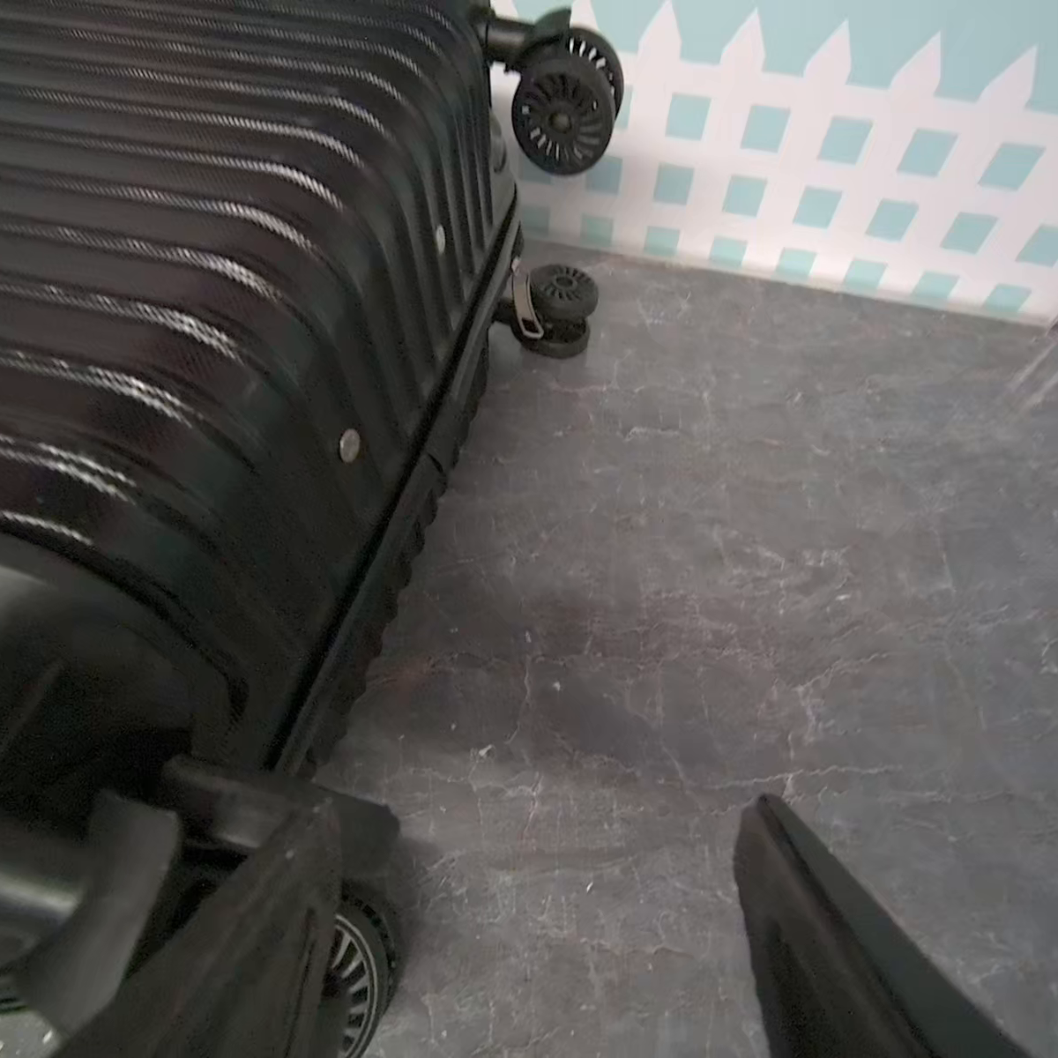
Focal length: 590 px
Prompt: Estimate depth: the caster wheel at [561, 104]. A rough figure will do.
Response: approx. 14 inches

